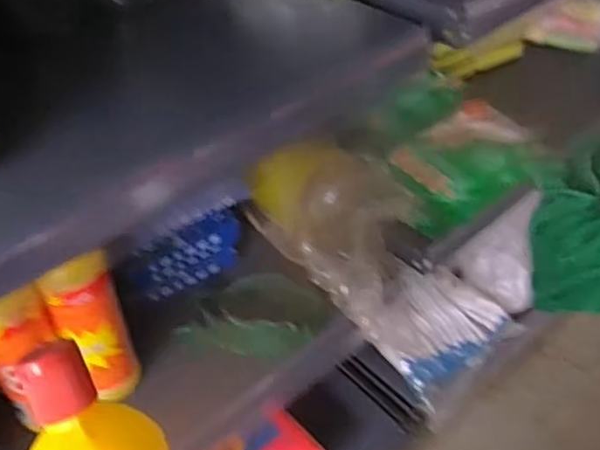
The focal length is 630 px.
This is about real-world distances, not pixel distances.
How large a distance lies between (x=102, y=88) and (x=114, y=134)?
4.5cm

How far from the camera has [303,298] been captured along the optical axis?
0.667 metres

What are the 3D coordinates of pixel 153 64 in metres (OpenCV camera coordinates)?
(-0.144, -0.157, 0.612)

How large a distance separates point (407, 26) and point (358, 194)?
0.687 ft

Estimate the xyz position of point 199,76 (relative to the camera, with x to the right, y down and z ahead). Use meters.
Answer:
(-0.105, -0.154, 0.647)

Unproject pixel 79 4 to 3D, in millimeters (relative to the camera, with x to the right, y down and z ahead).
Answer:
(-192, -191, 540)

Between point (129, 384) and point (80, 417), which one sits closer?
point (80, 417)

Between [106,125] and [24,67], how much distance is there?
3.82 inches

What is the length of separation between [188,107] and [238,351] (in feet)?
0.848

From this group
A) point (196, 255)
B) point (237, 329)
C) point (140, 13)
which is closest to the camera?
point (140, 13)

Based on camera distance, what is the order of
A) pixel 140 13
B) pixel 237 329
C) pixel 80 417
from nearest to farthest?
pixel 80 417 → pixel 140 13 → pixel 237 329

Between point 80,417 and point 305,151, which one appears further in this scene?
point 305,151

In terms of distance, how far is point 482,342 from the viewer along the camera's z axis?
0.946 m

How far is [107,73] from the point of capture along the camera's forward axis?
581 mm

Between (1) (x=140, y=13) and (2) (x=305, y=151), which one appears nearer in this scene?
(1) (x=140, y=13)

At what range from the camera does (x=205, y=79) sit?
2.136 feet

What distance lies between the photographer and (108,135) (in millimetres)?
595

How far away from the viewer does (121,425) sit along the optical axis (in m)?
0.254

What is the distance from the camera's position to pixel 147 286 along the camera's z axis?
688mm

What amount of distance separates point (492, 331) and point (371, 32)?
1.761 feet

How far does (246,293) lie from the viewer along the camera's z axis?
0.679m

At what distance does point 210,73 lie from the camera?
65.2 cm

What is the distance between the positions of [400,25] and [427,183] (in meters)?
0.268
